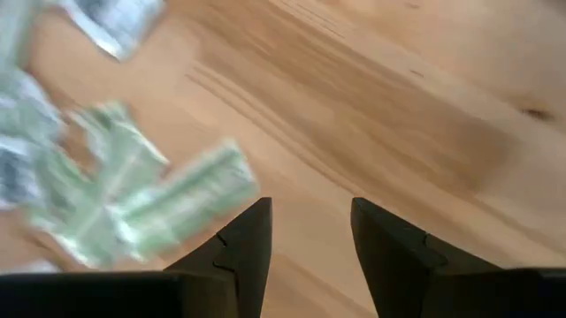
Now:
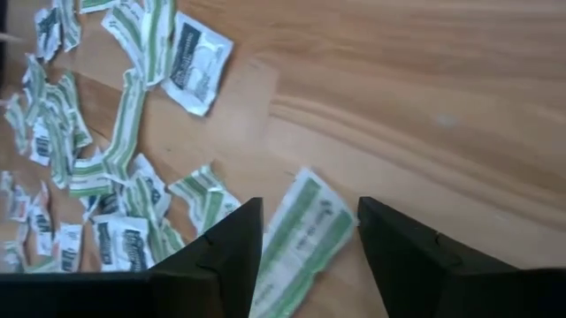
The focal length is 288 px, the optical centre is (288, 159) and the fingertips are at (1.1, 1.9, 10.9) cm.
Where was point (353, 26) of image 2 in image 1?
[269, 35]
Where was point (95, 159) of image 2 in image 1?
out of view
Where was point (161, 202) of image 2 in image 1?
[54, 129]
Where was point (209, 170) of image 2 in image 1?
[124, 111]
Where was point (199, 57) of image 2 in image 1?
[125, 2]
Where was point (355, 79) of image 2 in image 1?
[266, 76]
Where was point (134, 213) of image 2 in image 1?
[14, 134]
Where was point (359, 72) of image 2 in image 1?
[269, 72]
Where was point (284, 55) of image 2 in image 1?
[210, 32]
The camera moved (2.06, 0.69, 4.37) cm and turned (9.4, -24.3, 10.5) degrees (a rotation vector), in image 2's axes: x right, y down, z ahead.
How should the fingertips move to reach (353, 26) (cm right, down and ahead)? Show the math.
Same point in image 1: (269, 35)
Lens distortion: small
Corrected for the turn = (269, 35) rotated by (-9.4, 24.3, -10.5) degrees = (374, 78)
Disparity in y = 78 - 26 = 52 px
Pixels from centre = 78 - 159 = -81 px
Depth = (focal length · move down - pixels from centre · move ahead) / disparity = (288 · 0.69 - (-81) · 4.37) / 52 = (198.72 - (-353.97)) / 52 = 552.69 / 52 = 10.6 cm
Right of the camera = (x - centre x) · depth / focal length = (353 - 288) · 10.6 / 288 = 2.4 cm
Down from the camera = (y - centre y) · depth / focal length = (26 - 159) · 10.6 / 288 = -4.9 cm
From the fingertips = (right, down, depth) - fingertips = (2.4, -4.9, 10.6) - (1.1, 1.9, 10.9) = (1.3, -6.8, -0.3) cm
Between the fingers? no
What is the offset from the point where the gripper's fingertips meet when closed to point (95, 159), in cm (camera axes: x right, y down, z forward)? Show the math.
Same point in image 1: out of view, so can't triangulate
Estimated depth ≈ 24.0 cm
Right of the camera ≈ -16.3 cm
Down from the camera ≈ 0.0 cm
From the fingertips = (right, down, depth) - fingertips = (-16.3, 0.0, 24.0) - (1.1, 1.9, 10.9) = (-17.4, -1.9, 13.1) cm
Between the fingers? no
